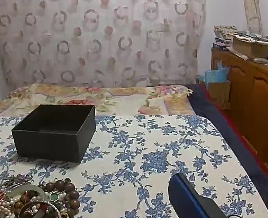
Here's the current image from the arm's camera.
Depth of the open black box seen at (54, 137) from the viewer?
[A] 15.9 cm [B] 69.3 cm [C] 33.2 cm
C
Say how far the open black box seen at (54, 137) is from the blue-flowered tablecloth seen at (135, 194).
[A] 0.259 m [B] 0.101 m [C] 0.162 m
C
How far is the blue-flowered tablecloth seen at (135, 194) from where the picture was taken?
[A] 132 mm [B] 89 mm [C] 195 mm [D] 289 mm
D
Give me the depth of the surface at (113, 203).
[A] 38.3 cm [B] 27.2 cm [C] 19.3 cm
B
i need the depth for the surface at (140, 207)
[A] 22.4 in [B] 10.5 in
B
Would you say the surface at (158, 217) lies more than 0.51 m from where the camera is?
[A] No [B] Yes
A
